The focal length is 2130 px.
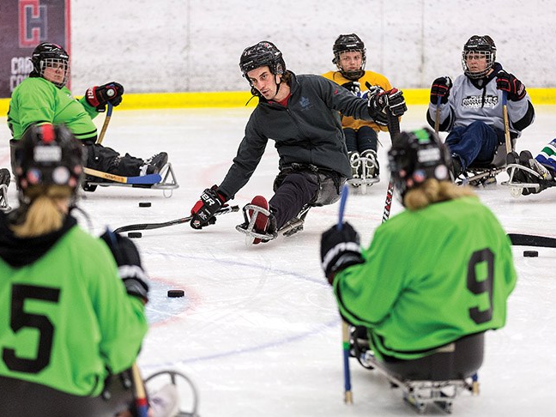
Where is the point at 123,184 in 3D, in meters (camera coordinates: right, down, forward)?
(-0.90, -0.14, 12.43)

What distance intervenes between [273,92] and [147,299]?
208 inches

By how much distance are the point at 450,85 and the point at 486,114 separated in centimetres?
28

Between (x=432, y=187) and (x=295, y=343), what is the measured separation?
1.92 m

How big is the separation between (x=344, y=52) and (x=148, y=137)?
165 inches

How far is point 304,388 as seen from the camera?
5558 mm

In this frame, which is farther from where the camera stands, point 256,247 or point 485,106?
point 485,106

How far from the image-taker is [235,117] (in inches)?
775

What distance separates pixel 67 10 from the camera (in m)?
20.0

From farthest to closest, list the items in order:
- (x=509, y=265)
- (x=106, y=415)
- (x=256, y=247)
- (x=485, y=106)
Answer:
(x=485, y=106) → (x=256, y=247) → (x=509, y=265) → (x=106, y=415)

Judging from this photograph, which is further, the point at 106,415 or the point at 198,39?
the point at 198,39

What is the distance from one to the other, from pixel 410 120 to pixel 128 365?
14581 mm

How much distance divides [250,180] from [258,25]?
686 centimetres

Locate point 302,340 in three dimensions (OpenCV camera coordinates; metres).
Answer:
(0.07, 0.40, 6.53)

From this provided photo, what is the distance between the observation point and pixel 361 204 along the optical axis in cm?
1186

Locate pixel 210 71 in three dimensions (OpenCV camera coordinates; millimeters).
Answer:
(-651, -1322, 20596)

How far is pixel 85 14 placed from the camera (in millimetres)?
20147

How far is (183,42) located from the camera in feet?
67.1

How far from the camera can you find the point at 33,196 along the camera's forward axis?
386 centimetres

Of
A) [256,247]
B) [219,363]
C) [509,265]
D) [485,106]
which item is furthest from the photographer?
[485,106]

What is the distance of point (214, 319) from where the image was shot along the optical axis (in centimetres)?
704

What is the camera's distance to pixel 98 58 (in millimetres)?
20256

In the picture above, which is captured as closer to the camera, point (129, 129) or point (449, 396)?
point (449, 396)
